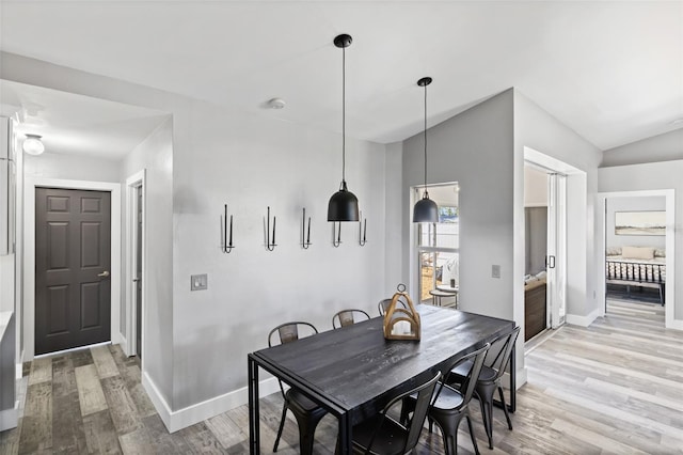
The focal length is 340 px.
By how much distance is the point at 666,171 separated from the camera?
5223 mm

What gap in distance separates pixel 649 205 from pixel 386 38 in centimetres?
787

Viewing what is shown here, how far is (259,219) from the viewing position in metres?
3.17

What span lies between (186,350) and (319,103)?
2.36 m

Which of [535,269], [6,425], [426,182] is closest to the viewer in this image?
[6,425]

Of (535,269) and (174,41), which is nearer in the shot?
(174,41)

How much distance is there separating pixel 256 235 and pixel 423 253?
2121 mm

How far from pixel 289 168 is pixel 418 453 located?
2586 mm

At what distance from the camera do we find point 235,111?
301 centimetres

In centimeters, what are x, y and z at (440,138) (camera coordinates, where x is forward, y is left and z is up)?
(391, -112, 101)

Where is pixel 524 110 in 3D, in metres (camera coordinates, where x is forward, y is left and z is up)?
(3.47, -1.85, 1.18)

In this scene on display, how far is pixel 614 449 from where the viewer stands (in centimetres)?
240

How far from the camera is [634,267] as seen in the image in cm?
700

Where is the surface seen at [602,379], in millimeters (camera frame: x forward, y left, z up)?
(3494, -2651, -1545)

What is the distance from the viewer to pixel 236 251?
9.87 ft

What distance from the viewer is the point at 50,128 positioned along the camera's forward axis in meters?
2.95

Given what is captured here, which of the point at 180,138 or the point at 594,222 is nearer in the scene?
the point at 180,138

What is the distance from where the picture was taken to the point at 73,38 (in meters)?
1.96

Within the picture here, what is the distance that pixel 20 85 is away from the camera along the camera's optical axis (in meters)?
2.10

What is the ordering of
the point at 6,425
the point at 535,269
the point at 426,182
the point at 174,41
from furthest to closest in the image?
1. the point at 535,269
2. the point at 426,182
3. the point at 6,425
4. the point at 174,41

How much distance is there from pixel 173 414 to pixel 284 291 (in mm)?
1309

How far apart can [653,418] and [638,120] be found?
152 inches

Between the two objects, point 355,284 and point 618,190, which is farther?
point 618,190
